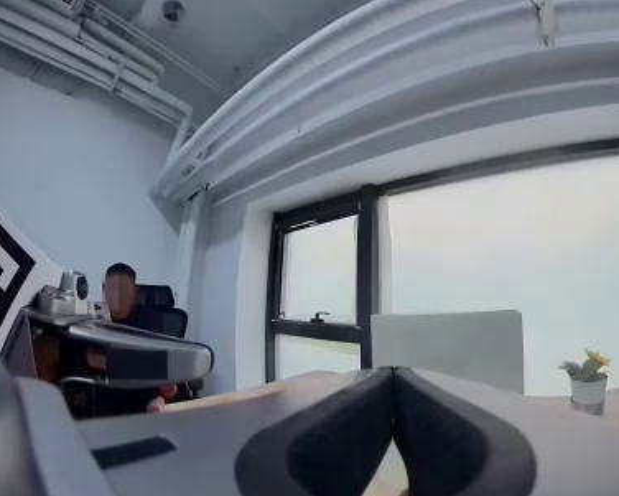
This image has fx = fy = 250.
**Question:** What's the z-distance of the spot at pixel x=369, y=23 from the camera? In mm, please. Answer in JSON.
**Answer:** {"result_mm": 693}

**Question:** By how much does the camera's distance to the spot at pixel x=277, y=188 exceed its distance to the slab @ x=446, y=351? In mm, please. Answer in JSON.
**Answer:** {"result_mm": 1456}

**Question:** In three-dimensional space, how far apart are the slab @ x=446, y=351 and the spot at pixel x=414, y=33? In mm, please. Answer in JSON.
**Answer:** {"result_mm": 1094}

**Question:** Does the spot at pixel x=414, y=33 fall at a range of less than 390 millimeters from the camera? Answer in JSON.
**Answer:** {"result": false}

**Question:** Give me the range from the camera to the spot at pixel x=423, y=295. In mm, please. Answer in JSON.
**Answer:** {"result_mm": 1219}

